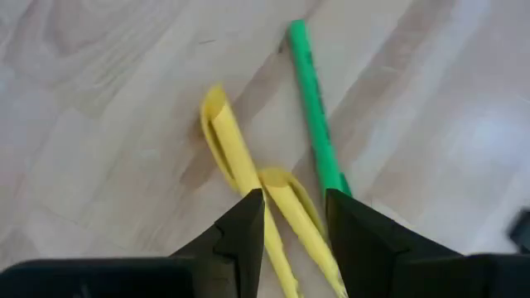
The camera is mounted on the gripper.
Q1. Looking at the image, how far left or right of the fingertips is the green marker @ column 332, row 178, in inches?
A1. 1.1 right

Q2. gripper pushed 0.7 inches where it points... still short of the yellow marker @ column 287, row 193? (yes/no)
A2. Yes

Q3. If the hand keeps moving straight where it points, how far until the fingertips are level with the green marker @ column 332, row 178, in inches? Leave out the unit.
A3. 1.7

